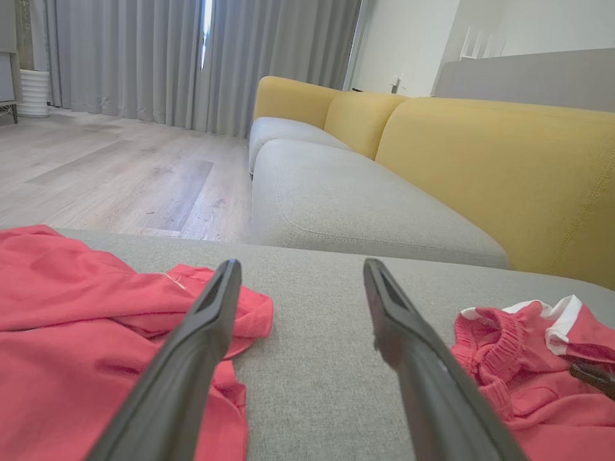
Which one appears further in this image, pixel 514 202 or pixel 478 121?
pixel 478 121

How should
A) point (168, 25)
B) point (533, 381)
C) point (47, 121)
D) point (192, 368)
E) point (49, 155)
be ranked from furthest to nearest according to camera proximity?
point (168, 25) > point (47, 121) > point (49, 155) > point (533, 381) > point (192, 368)

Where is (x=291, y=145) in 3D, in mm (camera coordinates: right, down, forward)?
(-67, -366, 1362)

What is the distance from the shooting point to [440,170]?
3.630 feet

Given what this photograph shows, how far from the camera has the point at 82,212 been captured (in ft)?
3.837

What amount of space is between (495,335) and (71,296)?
312 millimetres

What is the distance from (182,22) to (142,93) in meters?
0.790

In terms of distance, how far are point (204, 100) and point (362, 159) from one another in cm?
257.6

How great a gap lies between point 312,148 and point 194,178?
833 millimetres

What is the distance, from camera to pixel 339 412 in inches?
7.59

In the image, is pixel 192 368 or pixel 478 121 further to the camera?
pixel 478 121

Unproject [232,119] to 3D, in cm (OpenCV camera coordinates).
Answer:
(-81.0, -120.7, 343.6)

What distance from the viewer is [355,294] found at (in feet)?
1.070

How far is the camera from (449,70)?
1.690m

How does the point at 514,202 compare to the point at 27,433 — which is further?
the point at 514,202

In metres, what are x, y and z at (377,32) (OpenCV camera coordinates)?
(0.590, -1.682, 2.709)

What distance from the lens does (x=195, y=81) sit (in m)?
3.246

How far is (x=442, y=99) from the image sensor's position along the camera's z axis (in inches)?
50.34

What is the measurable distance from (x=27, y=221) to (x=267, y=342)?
123.4cm

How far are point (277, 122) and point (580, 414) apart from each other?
2212 mm

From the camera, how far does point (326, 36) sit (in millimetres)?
3289

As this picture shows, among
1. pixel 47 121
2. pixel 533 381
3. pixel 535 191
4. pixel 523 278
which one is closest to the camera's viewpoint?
pixel 533 381

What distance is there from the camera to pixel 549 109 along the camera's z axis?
0.806m
